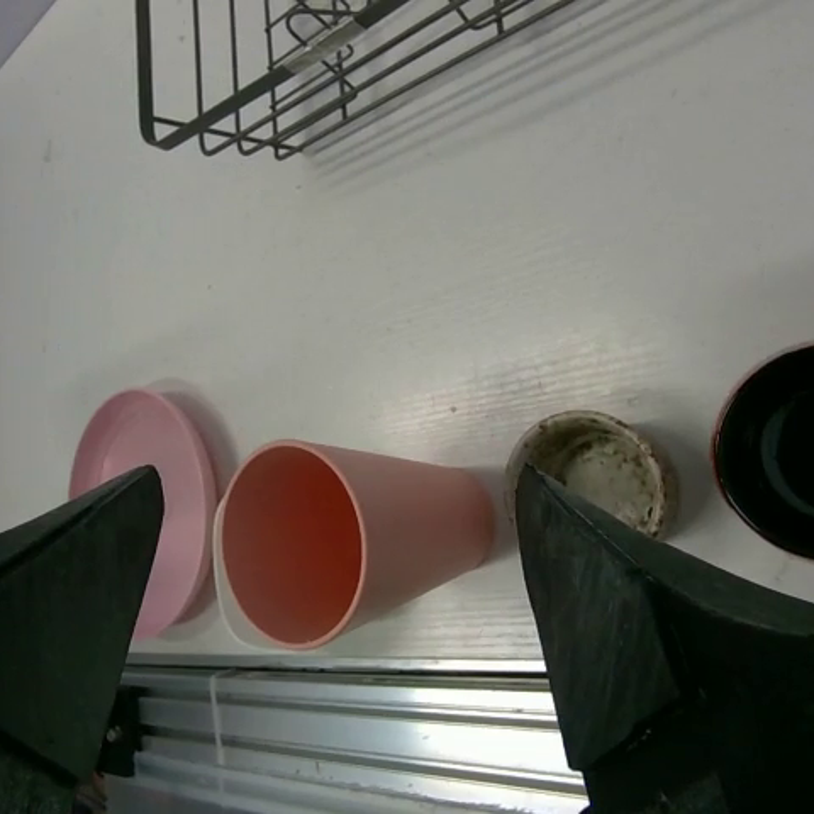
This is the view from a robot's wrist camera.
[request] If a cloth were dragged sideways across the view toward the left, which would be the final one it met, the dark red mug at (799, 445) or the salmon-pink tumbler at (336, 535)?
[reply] the salmon-pink tumbler
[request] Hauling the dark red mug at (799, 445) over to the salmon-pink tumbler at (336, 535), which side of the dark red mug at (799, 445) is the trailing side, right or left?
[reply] right
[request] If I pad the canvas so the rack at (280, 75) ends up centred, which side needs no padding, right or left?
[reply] right
